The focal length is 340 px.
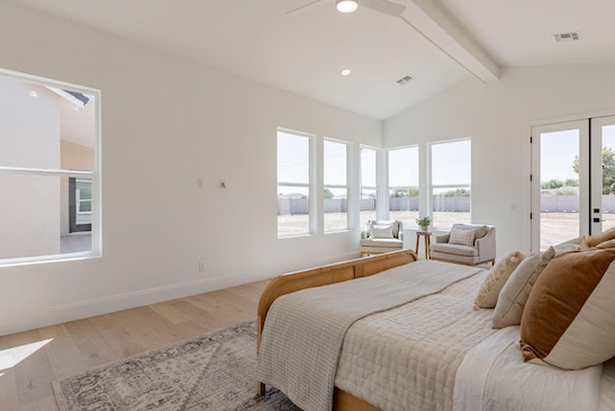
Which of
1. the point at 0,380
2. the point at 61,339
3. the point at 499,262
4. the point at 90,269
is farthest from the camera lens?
the point at 90,269

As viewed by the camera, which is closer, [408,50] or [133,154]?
[133,154]

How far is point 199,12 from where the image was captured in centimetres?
336

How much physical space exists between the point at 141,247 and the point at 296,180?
8.46ft

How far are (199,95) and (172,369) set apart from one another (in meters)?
3.15

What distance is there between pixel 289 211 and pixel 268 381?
3.71m

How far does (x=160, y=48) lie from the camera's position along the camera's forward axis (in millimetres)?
3880

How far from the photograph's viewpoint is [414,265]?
2859 millimetres

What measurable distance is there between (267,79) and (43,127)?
8.75 feet

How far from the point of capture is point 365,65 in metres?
4.82

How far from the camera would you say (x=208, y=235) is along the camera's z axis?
14.5ft

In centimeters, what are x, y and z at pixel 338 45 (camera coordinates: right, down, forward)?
(40, -200, 422)

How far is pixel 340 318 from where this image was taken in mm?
1684

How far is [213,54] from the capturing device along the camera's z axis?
13.4ft

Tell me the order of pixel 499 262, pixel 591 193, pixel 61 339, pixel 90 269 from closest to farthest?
pixel 499 262
pixel 61 339
pixel 90 269
pixel 591 193

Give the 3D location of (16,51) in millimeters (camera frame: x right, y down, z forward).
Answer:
(-2573, -1366, 3086)

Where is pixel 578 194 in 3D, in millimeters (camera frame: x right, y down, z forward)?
(3799, -159, 4627)

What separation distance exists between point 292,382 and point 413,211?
5.45m

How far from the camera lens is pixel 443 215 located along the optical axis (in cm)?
622

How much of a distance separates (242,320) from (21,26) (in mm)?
3323

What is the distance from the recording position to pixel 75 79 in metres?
3.39

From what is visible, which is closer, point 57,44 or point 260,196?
point 57,44

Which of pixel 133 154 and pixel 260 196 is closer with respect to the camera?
pixel 133 154
